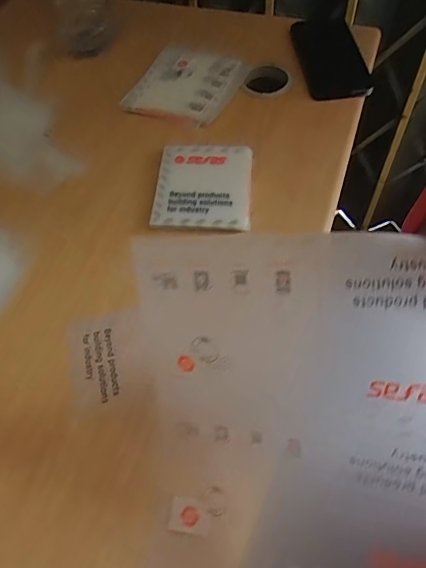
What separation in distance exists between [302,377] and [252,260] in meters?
0.078

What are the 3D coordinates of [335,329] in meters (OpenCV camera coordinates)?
(0.068, 0.026, 0.244)

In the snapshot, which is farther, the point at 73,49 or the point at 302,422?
the point at 73,49

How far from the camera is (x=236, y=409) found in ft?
0.959

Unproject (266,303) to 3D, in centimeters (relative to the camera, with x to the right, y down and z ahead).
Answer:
(3.1, 1.1, 25.7)

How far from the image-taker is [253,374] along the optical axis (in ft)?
0.915

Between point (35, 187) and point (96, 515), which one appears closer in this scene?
point (96, 515)

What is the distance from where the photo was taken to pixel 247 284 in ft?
0.846

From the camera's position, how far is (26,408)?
35.3cm

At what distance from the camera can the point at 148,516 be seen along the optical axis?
309mm

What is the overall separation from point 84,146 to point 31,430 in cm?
32.7

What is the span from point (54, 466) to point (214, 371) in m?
0.152

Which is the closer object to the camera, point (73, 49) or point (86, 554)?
point (86, 554)

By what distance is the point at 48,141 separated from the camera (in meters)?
0.516

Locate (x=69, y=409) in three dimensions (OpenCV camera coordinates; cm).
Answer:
(-11.6, 10.1, 35.3)

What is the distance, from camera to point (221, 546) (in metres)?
0.293

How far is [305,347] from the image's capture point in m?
0.257

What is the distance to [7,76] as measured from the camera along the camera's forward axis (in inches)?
22.00

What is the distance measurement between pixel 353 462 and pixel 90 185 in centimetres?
38.3

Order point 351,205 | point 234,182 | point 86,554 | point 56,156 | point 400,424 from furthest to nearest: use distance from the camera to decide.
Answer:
point 351,205, point 56,156, point 234,182, point 86,554, point 400,424

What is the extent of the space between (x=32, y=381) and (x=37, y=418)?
0.031 meters

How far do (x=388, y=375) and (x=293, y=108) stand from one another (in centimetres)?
37.9

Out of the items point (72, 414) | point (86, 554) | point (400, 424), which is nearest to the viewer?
point (400, 424)
